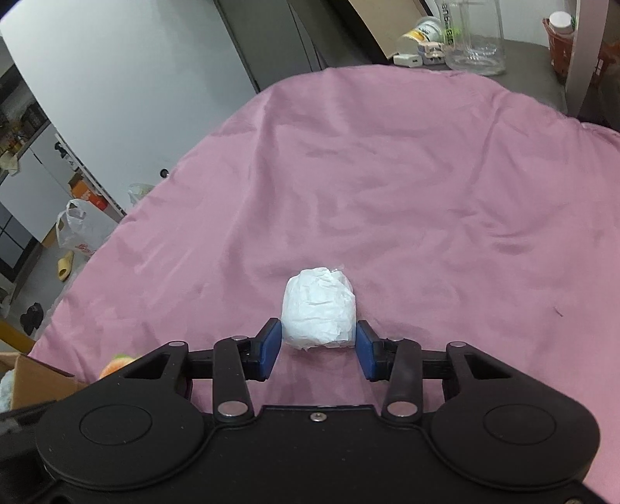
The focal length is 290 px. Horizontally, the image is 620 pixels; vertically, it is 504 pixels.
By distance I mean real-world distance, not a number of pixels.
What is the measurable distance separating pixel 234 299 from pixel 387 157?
172 millimetres

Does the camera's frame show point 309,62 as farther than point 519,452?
Yes

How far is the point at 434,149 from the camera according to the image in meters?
0.227

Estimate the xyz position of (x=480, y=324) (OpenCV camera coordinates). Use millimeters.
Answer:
(90, 38, 140)

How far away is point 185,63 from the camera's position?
991 mm

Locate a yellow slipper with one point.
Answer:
(65, 268)

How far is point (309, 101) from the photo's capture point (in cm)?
33.3

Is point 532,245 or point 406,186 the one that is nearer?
point 532,245

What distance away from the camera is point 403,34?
1.589ft

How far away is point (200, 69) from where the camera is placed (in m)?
1.062

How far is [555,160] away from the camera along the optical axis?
0.176 meters

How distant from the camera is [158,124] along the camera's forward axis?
1.049 metres

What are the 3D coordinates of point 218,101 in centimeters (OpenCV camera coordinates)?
(-49.5, -76.0, 122.0)

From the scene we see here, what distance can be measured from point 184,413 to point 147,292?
23.9 centimetres

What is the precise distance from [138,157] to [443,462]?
1.384 meters

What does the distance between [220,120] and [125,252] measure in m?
1.218

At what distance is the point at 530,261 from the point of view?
14.7cm

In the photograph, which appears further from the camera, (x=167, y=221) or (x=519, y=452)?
(x=167, y=221)
